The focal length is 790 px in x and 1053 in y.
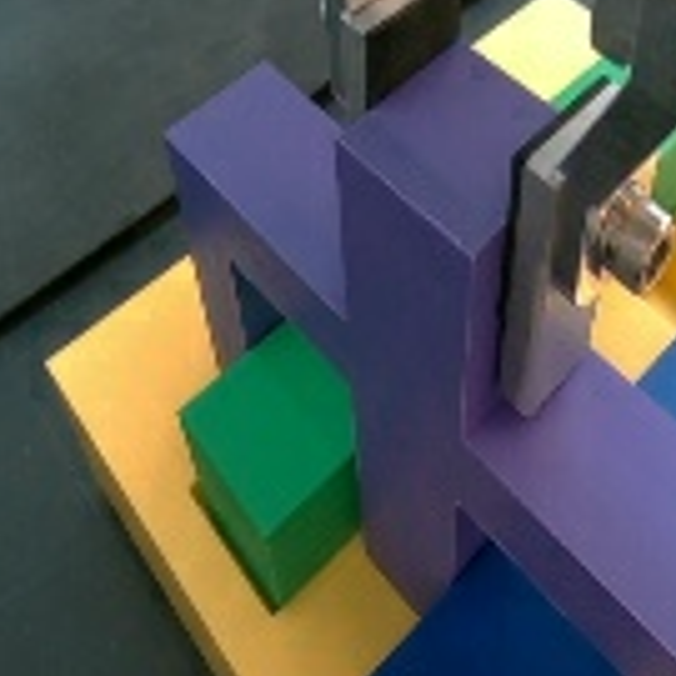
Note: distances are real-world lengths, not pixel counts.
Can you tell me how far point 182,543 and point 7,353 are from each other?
14.8 cm

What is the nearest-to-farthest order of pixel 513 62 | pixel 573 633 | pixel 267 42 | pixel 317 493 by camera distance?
1. pixel 573 633
2. pixel 317 493
3. pixel 513 62
4. pixel 267 42

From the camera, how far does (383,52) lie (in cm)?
13.4

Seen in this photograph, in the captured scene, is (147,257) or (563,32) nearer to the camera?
(563,32)

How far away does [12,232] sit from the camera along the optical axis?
327 millimetres

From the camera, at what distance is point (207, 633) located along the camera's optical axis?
20.6 centimetres

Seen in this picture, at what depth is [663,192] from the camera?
9.79 inches

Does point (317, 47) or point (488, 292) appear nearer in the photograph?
point (488, 292)

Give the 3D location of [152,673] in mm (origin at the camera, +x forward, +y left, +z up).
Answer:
(250, 59, -81)

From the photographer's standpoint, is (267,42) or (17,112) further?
(267,42)

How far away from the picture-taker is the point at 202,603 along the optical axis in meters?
0.203

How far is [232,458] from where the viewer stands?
0.628 feet

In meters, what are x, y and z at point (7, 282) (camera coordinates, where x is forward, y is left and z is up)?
(0.327, 0.130, 0.015)

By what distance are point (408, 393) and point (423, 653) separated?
0.044 meters

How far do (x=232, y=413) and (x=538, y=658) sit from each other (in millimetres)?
87

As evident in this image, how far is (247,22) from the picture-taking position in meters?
0.368

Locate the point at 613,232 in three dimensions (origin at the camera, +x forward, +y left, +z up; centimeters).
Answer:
(11.1, -4.0, 1.1)

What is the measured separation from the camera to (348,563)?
8.06 inches

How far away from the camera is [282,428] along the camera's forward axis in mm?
194

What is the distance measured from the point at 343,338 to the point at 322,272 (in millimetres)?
11

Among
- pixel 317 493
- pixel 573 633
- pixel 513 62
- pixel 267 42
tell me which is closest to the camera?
pixel 573 633
